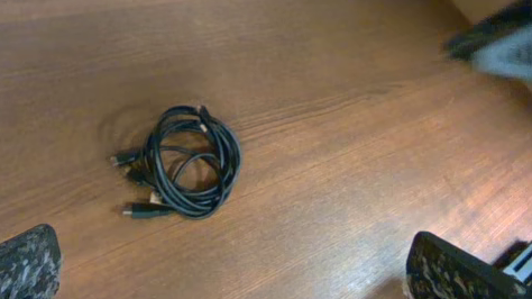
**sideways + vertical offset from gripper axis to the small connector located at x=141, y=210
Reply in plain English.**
The sideways and vertical offset from the gripper's axis to the small connector located at x=141, y=210 is 4.4 inches left and 8.0 inches down.

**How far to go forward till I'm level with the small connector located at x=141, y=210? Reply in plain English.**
10.0 inches or so.

